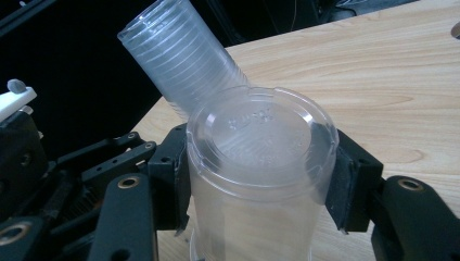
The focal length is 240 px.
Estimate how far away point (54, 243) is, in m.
0.060
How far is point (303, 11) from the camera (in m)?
1.445
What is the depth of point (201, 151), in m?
0.081
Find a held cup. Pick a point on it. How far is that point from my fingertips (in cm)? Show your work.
Where the fingertips would meet: at (248, 144), depth ≈ 11.2 cm
Held cup: at (179, 65), depth ≈ 14.5 cm
Forward = object depth - fingertip depth = 14.5 - 11.2 = 3.3 cm
Right of the fingertips ≈ -4.0 cm
Down from the fingertips ≈ -4.6 cm
Total distance = √(forward² + right² + down²) = √(3.3² + (-4.0)² + (-4.6)²) = 6.9 cm
